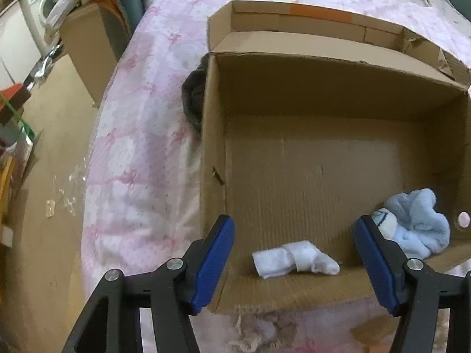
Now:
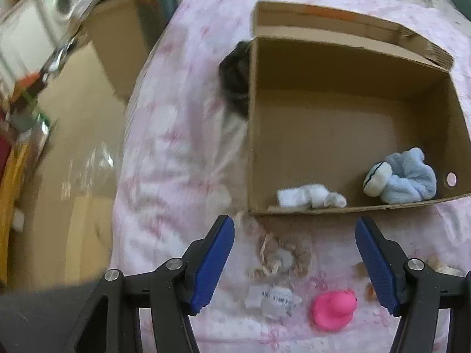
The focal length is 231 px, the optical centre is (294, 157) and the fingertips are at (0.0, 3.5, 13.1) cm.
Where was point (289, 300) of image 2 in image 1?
out of view
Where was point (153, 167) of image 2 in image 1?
[112, 216]
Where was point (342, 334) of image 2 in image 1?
out of view
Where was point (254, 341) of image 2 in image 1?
out of view
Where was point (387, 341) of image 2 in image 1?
out of view
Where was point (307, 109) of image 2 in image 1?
[291, 139]
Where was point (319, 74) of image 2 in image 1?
[305, 96]
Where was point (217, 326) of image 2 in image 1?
out of view
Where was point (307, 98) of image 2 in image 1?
[292, 125]
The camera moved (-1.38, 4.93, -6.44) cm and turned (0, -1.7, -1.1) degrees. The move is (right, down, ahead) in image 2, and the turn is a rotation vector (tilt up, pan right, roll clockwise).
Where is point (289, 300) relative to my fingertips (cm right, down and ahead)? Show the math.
Match in image 1: out of view, so can't triangulate
Depth by eye ≈ 19.6 cm
Right of the camera ≈ -0.5 cm
Down from the camera ≈ 14.1 cm
From the fingertips = (right, down, depth) - fingertips = (-0.5, 14.1, 19.6) - (0.0, 3.5, 13.1) = (-0.5, 10.6, 6.5) cm
Between the fingers? no
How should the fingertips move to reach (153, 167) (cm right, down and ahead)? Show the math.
Match in image 1: (112, 216)
Lens distortion: too large to triangulate
Depth by eye ≈ 26.4 cm
Right of the camera ≈ -18.8 cm
Down from the camera ≈ 1.3 cm
From the fingertips = (right, down, depth) - fingertips = (-18.8, 1.3, 26.4) - (0.0, 3.5, 13.1) = (-18.8, -2.2, 13.3) cm
Between the fingers? no
